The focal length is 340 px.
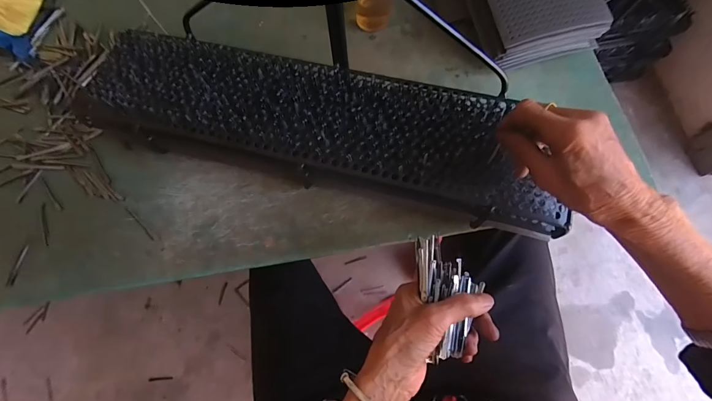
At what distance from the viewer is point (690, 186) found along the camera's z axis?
1.162m

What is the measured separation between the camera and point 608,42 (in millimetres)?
1039

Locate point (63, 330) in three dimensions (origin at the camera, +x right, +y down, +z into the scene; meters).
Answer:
(-0.845, 0.374, 0.992)

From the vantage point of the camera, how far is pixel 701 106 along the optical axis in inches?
43.49

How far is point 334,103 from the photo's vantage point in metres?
0.404

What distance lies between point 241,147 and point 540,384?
467 mm

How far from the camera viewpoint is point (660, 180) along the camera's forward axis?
1.157 m

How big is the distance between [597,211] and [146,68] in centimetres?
51.3

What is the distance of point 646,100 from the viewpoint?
1234 millimetres

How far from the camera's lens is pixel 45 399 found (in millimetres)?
951

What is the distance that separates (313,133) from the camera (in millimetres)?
394

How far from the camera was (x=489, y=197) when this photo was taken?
373mm

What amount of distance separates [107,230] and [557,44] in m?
0.667

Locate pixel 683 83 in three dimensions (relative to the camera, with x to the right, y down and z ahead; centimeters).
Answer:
(108.6, -38.9, 113.9)

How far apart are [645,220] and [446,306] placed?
0.546 ft

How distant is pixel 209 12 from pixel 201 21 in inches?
0.73

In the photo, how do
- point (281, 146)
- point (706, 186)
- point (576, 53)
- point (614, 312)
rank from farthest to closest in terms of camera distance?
point (706, 186)
point (614, 312)
point (576, 53)
point (281, 146)

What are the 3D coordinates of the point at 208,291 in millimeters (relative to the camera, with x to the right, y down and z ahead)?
(-424, 261, 985)

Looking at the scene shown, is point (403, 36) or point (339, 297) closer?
point (403, 36)

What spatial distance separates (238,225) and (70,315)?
91.8cm

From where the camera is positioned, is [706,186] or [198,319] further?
[706,186]

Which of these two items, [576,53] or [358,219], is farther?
[576,53]

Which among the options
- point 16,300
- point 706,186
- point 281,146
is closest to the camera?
point 281,146
